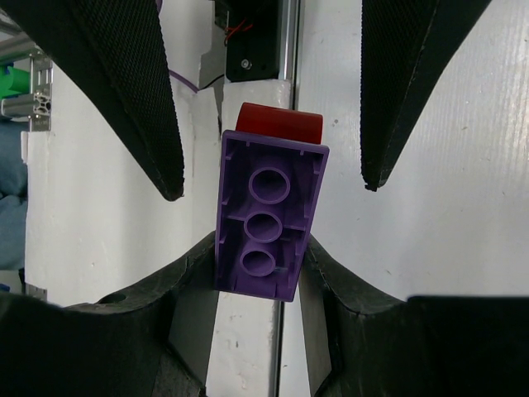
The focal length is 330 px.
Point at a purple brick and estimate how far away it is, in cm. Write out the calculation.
Location: (270, 175)
Edges: (218, 209), (311, 224)
Size in the image = √((311 - 218)² + (224 - 209)²) = 94 px
Physical size ≈ 2.9 cm
Distance from the camera = focal length × physical size / size in the image = 330 × 2.9 / 94 = 10.2 cm
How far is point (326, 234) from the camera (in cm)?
34.8
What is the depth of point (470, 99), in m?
0.280
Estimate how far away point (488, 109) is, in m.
0.274
